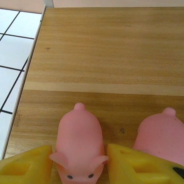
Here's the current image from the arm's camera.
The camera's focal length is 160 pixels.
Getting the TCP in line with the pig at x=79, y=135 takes 0.000m to the left and 0.014m up.
